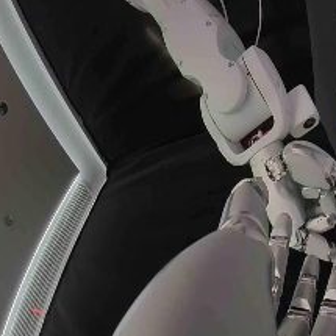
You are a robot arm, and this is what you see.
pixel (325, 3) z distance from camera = 11 inches.
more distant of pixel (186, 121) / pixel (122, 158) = Pixel (122, 158).
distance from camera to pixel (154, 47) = 42 inches.
